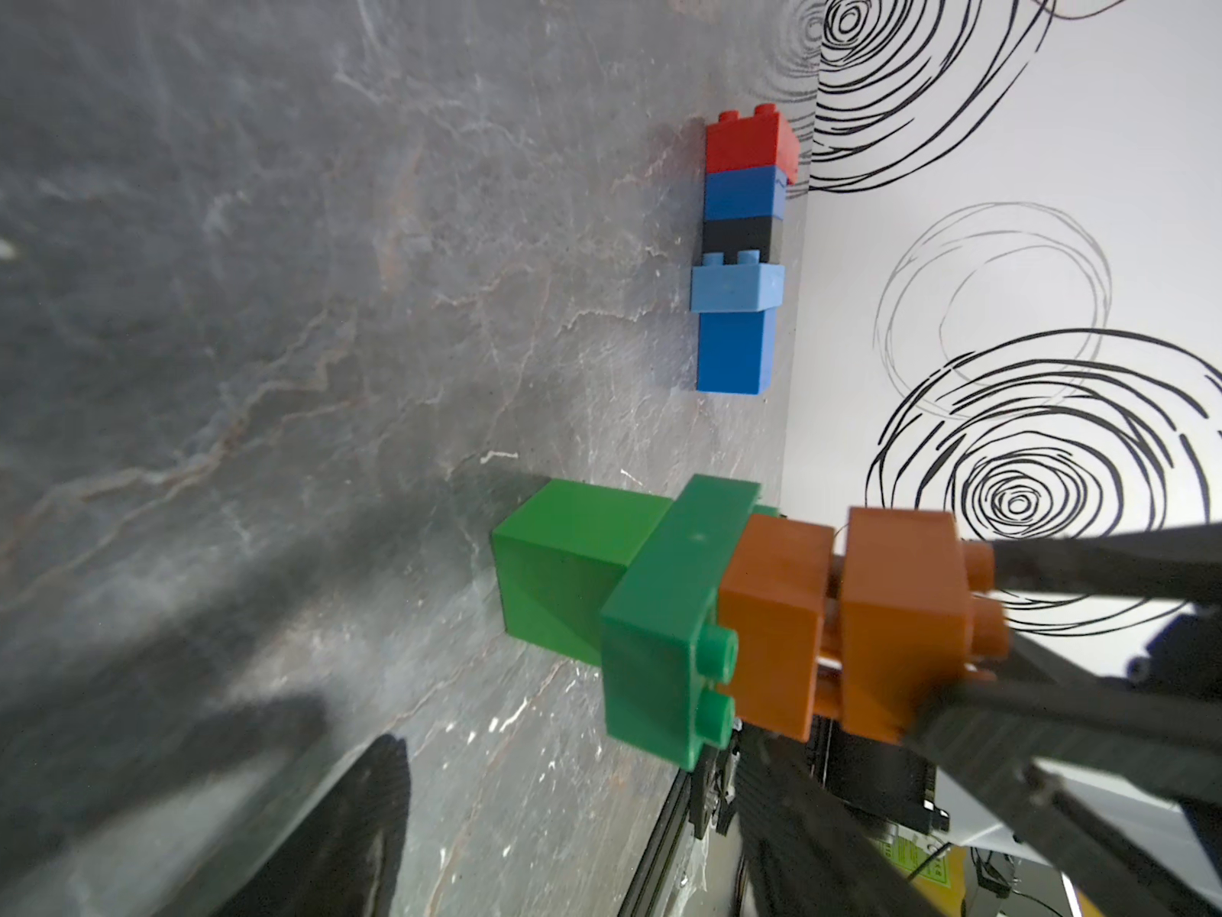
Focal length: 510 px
Q1. Compute the depth of the top orange-brown brick near (897, 620) in camera coordinates. Answer in metres.
A1. 0.087m.

Q2. How about the top orange-brown brick near (897, 620), does it exceed 0.01m across?
A2. Yes.

Q3. I'd like the distance from the camera to the green square brick near (564, 564). Answer in metres.
A3. 0.124m.

